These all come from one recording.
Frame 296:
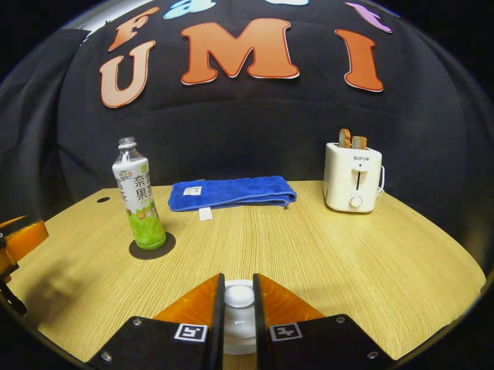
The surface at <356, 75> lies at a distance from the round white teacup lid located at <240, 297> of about 79.9 centimetres.
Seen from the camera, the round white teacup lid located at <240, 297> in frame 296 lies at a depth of 11.2 centimetres.
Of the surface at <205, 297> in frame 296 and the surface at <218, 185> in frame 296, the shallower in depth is the surface at <205, 297> in frame 296.
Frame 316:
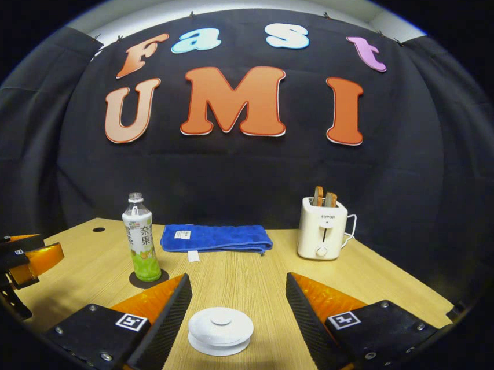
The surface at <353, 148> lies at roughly 69.0 centimetres from the camera.
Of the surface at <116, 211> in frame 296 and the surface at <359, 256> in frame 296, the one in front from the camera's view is the surface at <359, 256> in frame 296.
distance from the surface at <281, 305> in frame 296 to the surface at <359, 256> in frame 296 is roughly 24.7 centimetres
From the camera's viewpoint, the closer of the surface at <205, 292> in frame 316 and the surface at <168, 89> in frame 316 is the surface at <205, 292> in frame 316.
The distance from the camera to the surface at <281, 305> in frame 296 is 9.0 centimetres.
